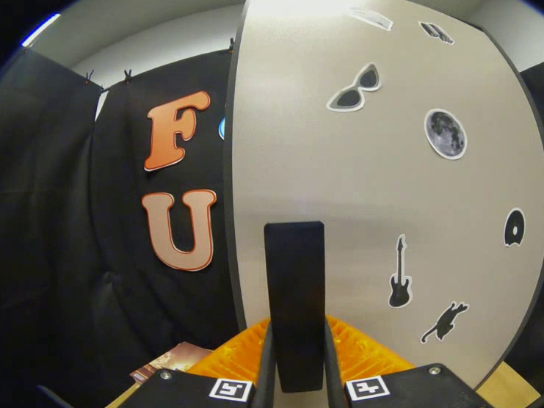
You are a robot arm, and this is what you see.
[request] Between the point at (118,310) and the black vertical handle seen at (296,305), which is nearer the lens?
a: the black vertical handle seen at (296,305) b: the point at (118,310)
[reply] a
[request] depth of the point at (183,191)
a: 0.259 m b: 0.438 m c: 0.739 m d: 1.249 m
[reply] c
[request] i need the depth for the point at (189,282)
a: 0.737 m b: 0.316 m c: 1.125 m d: 0.482 m
[reply] a
[request] Please report the distance between the lens and the point at (209,384).
a: 0.128 m b: 0.062 m
[reply] b
[request] So how far away from us is the point at (154,299) in this picture?
a: 0.769 m b: 0.267 m c: 0.540 m d: 0.380 m
[reply] a
[request] So which is further, the point at (203,83) or the point at (349,370)?
a: the point at (349,370) b: the point at (203,83)
[reply] b
[request] Any idea how far the black vertical handle seen at (296,305) is from the point at (209,384)?
a: 0.049 m b: 0.079 m
[reply] b
